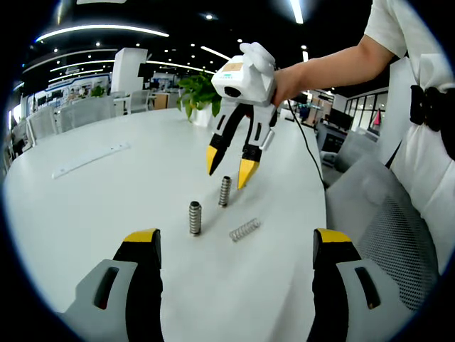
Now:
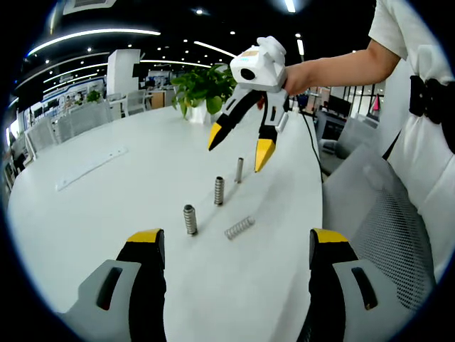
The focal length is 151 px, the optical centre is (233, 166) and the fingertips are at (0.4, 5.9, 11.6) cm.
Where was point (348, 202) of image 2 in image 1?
[350, 210]
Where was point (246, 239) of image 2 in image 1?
[250, 241]
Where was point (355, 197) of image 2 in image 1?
[358, 204]
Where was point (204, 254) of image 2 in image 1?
[207, 255]
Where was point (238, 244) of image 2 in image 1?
[242, 247]
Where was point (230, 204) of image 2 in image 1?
[235, 205]
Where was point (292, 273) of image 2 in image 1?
[291, 275]
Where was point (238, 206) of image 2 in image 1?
[243, 209]
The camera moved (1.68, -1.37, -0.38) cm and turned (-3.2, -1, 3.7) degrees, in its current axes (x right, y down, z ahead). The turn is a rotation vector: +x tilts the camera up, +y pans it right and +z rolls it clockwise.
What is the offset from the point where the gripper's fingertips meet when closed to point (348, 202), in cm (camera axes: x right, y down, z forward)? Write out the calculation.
Match in image 1: (350, 210)
Lens distortion: too large to triangulate
Depth ≈ 24.1 cm
Right of the camera ≈ 23.7 cm
Down from the camera ≈ 7.4 cm
Offset = (right, down, depth) - fingertips = (23.7, 7.4, 24.1) - (0.4, 5.9, 11.6) = (23.3, 1.5, 12.5) cm
Would the fingertips close on that exact spot? no
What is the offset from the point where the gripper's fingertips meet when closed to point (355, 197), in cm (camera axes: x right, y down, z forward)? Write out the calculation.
Match in image 1: (358, 204)
Lens distortion: too large to triangulate
Depth ≈ 22.8 cm
Right of the camera ≈ 24.8 cm
Down from the camera ≈ 6.1 cm
Offset = (right, down, depth) - fingertips = (24.8, 6.1, 22.8) - (0.4, 5.9, 11.6) = (24.4, 0.2, 11.2) cm
Would the fingertips close on that exact spot? no
